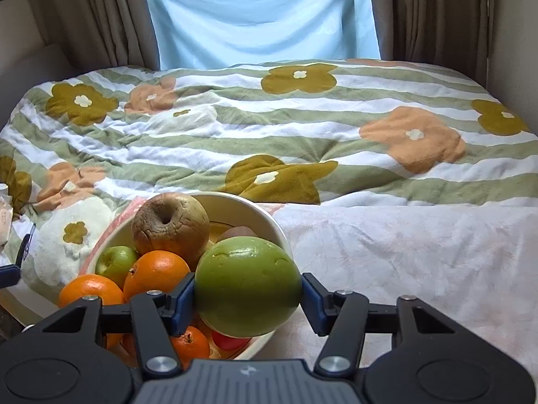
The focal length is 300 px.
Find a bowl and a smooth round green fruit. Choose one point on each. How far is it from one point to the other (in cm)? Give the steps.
Bowl: at (226, 211), depth ~ 29.3 cm
Smooth round green fruit: at (248, 284), depth ~ 11.6 cm
Difference in the image plane ~ 3.4 cm
Depth difference = 29.3 - 11.6 = 17.7 cm
Straight-line distance = sqrt(difference in the image plane**2 + depth difference**2) = sqrt(3.4**2 + 17.7**2) = 18.0 cm
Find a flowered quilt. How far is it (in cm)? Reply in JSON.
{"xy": [330, 132], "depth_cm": 72.3}
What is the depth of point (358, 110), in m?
0.769
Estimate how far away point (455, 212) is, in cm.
27.9
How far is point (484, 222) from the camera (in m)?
0.249
